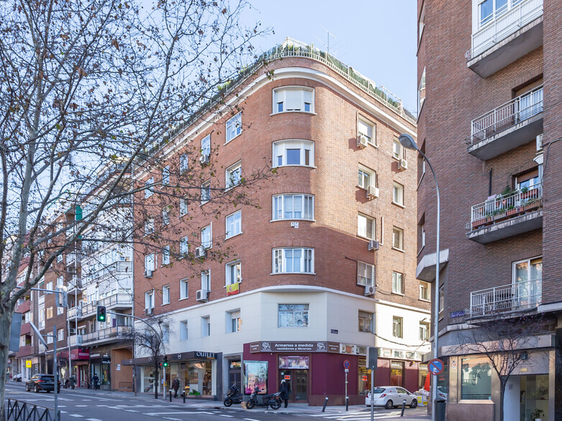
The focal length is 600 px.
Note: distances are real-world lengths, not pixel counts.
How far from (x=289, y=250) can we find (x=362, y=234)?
5.90 meters

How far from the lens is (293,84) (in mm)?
34530

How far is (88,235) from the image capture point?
16.7 meters

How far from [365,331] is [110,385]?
27.6 m

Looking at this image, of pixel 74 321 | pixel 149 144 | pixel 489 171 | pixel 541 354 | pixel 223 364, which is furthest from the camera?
pixel 74 321

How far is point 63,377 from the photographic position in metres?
67.4

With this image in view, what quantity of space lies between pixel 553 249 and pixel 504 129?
482cm

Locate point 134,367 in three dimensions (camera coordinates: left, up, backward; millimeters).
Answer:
(11699, -12559, -48216)

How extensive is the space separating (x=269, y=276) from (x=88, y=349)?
1356 inches

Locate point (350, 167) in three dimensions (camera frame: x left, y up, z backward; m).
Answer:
(-4.19, 2.63, -36.58)

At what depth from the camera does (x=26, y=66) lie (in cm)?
1209

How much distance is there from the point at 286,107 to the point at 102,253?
65.3ft

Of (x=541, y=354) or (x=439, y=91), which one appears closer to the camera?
(x=541, y=354)

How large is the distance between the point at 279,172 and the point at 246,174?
9.43 feet

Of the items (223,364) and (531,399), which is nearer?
(531,399)

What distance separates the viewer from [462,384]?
21.4 meters

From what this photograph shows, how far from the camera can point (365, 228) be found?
37.8 meters

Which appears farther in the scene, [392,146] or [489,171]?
[392,146]

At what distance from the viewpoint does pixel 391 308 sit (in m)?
39.0

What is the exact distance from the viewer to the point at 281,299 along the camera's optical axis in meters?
33.7

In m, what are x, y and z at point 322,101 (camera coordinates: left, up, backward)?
(-2.39, 6.33, -34.96)

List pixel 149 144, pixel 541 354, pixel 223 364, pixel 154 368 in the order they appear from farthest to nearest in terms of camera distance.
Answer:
pixel 154 368 → pixel 223 364 → pixel 541 354 → pixel 149 144

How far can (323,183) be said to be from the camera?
34.4 metres
